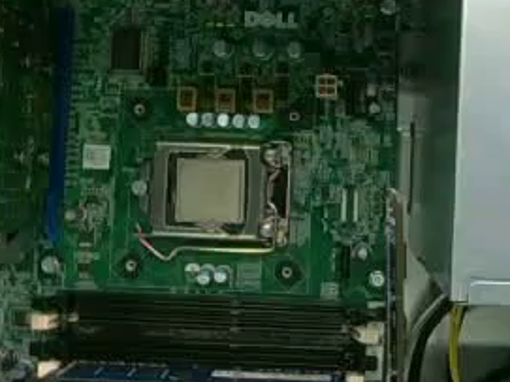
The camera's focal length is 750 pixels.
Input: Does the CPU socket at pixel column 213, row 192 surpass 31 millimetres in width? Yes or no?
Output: Yes.
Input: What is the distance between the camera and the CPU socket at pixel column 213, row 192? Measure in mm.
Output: 354 millimetres.
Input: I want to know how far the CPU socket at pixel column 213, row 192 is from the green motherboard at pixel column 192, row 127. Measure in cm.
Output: 3.3 centimetres.
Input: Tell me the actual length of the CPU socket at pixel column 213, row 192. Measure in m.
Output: 0.066 metres.
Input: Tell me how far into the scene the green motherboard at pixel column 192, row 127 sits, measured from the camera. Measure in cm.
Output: 35.8 centimetres.
